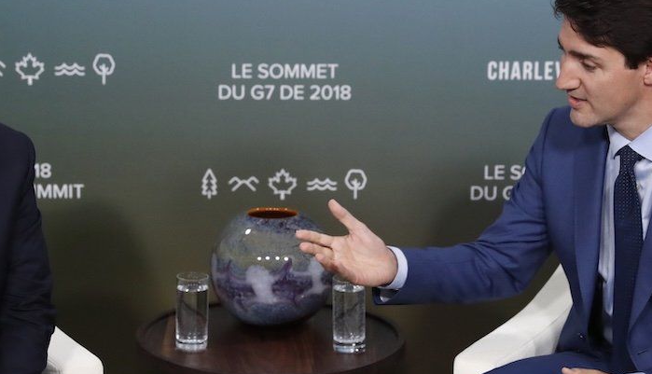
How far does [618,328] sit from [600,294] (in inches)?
3.9

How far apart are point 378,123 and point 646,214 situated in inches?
50.4

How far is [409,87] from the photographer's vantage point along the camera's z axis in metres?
3.62

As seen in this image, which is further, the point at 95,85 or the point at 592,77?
the point at 95,85

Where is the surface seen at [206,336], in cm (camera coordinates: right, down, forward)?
(-26, 33, 279)

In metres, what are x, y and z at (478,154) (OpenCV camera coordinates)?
(0.43, -0.09, 3.66)

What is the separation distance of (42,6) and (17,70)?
19cm

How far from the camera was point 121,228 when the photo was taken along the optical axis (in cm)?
369

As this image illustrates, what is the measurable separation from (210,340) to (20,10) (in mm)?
1231

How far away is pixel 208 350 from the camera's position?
2.75 metres

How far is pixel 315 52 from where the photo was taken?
11.7 ft

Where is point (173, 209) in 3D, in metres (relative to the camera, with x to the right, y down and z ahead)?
(-0.44, 0.06, 3.67)

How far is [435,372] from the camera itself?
3.85 meters

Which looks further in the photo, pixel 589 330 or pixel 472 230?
pixel 472 230

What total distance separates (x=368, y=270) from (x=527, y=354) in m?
0.38

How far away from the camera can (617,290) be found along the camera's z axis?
249 cm

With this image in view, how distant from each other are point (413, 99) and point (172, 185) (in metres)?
0.73

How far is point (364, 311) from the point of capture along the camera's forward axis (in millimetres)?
2778

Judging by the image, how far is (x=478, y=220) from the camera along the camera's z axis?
3.71m

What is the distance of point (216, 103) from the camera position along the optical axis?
361 cm
